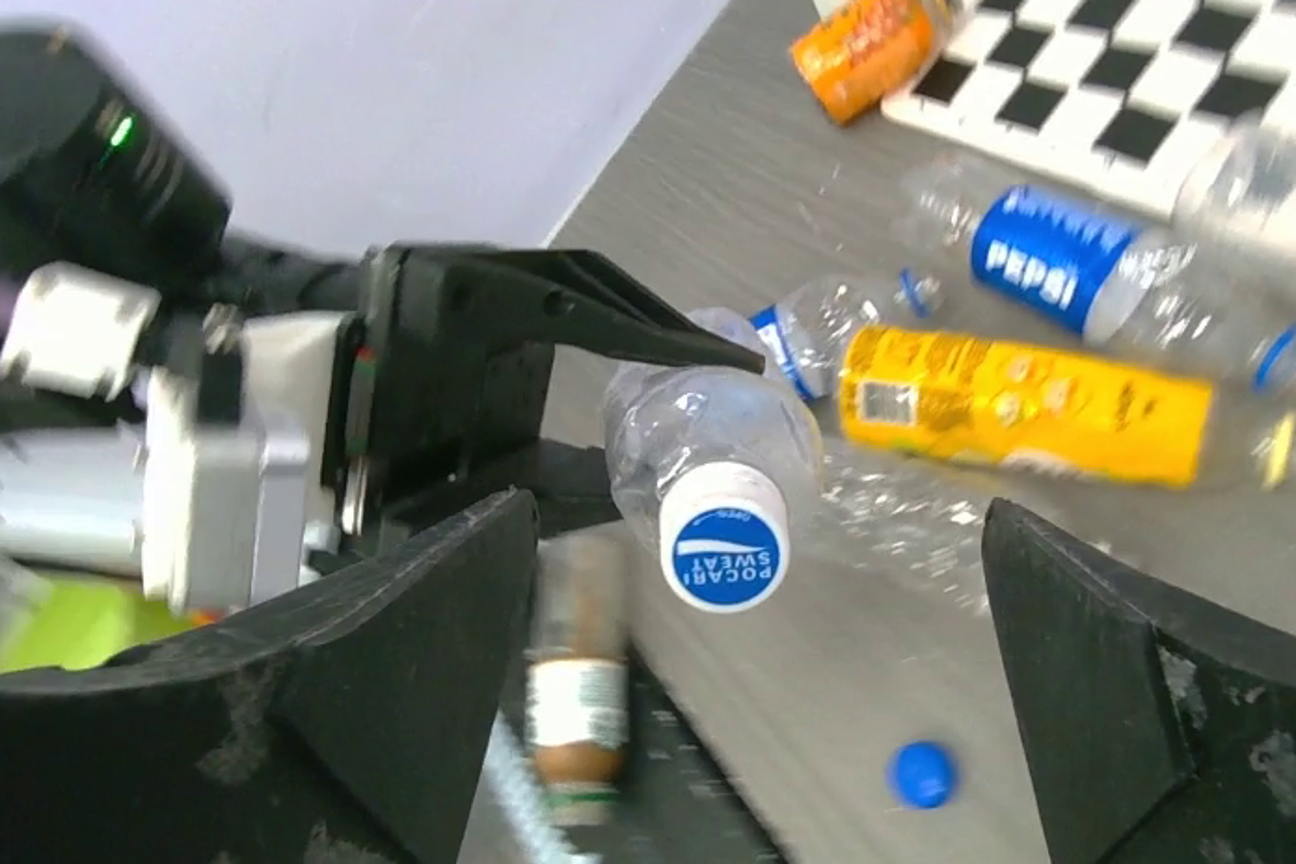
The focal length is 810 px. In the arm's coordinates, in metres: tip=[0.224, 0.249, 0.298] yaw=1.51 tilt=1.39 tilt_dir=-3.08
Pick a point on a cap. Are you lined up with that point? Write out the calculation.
Cap: at (723, 507)
Spot straight below the gripper: (1107, 702)
Gap right in the image: about -0.020 m
Gap up in the image: about 0.011 m
Image right, in the arm's axes = (cos(yaw), sin(yaw)) = (cos(1.51), sin(1.51)) = (0.061, 0.998)
Image up, in the arm's axes = (-sin(yaw), cos(yaw)) = (-0.998, 0.061)
Move = gap right * image right + gap up * image up = -0.020 * (0.061, 0.998) + 0.011 * (-0.998, 0.061) = (-0.012, -0.019) m
New position = tip + move = (0.224, 0.249) + (-0.012, -0.019) = (0.212, 0.230) m
Distance to move = sqrt((-0.012)^2 + (-0.019)^2) = 0.022 m
Lined up (within 0.02 m)? 0.022 >= 0.02, so no
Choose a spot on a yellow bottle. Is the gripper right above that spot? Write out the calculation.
Yellow bottle: at (948, 395)
Spot straight below the gripper: (1107, 702)
Gap right in the image: about -0.034 m
Gap up in the image: about 0.134 m
Image right, in the arm's axes = (cos(yaw), sin(yaw)) = (cos(1.51), sin(1.51)) = (0.061, 0.998)
Image up, in the arm's axes = (-sin(yaw), cos(yaw)) = (-0.998, 0.061)
Move = gap right * image right + gap up * image up = -0.034 * (0.061, 0.998) + 0.134 * (-0.998, 0.061) = (-0.136, -0.026) m
New position = tip + move = (0.224, 0.249) + (-0.136, -0.026) = (0.088, 0.223) m
Distance to move = sqrt((-0.136)^2 + (-0.026)^2) = 0.138 m
Lined up (within 0.02 m)? 0.138 >= 0.02, so no
